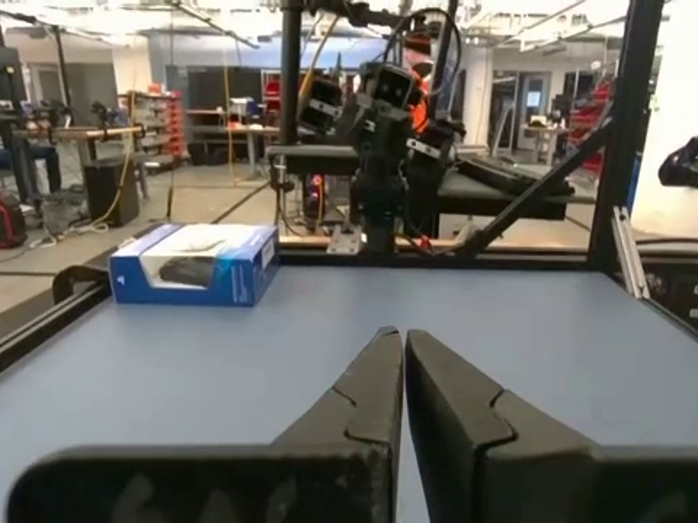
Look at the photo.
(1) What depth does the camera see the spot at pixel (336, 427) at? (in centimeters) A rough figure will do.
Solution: ~6 cm
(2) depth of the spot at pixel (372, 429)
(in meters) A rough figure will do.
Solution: ~0.06 m
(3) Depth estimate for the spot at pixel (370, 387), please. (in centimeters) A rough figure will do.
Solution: ~7 cm
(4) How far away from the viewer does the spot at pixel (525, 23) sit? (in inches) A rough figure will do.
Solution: ~164 in
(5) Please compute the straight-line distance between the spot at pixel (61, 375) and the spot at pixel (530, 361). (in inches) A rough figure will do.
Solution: ~18 in
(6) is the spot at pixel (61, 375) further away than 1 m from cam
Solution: no
